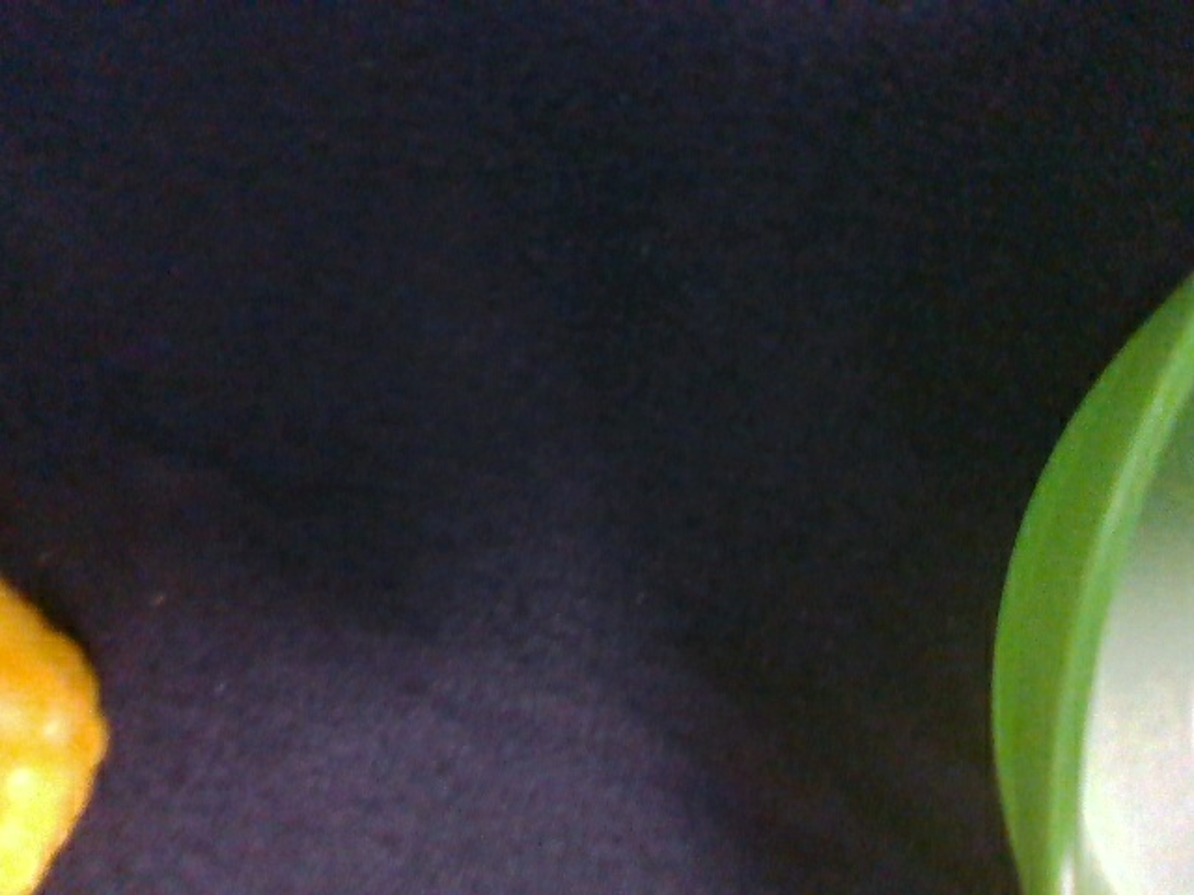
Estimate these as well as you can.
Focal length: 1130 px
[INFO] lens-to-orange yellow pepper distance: 93 millimeters.
